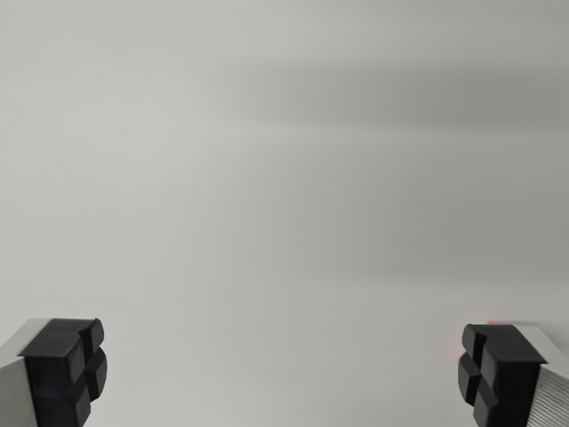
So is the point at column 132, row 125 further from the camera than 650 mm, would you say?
No
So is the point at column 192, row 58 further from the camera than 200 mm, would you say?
Yes
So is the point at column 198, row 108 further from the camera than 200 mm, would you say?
Yes
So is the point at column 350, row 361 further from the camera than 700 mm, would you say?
No
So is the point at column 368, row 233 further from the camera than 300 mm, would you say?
Yes
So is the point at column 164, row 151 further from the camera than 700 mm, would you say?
No
